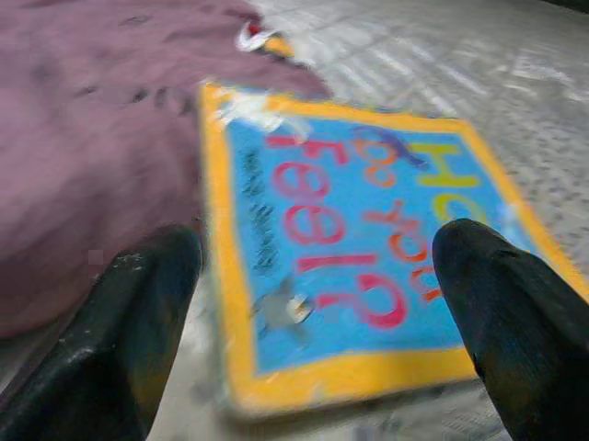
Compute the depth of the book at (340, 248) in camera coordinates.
14.6 cm
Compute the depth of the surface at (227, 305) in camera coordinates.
12.0 cm
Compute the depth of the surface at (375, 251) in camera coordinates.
14.9 cm
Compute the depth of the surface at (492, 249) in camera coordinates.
7.9 cm
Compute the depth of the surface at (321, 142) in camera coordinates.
18.4 cm
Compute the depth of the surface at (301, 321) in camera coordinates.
12.1 cm
